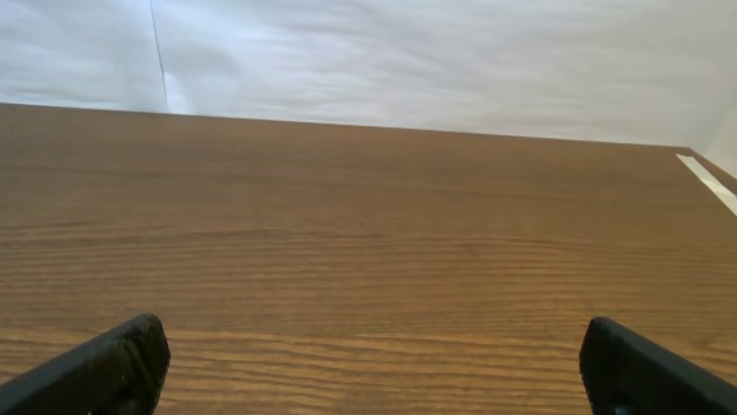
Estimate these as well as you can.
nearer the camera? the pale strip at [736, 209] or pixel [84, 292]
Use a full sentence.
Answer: Measured from the camera, the closer of the pale strip at [736, 209] and pixel [84, 292] is pixel [84, 292].
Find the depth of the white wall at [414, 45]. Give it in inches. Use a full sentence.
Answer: The estimated depth of the white wall at [414, 45] from the camera is 22.4 inches.
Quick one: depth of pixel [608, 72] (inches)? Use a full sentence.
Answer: Looking through the camera, pixel [608, 72] is about 23.7 inches away.
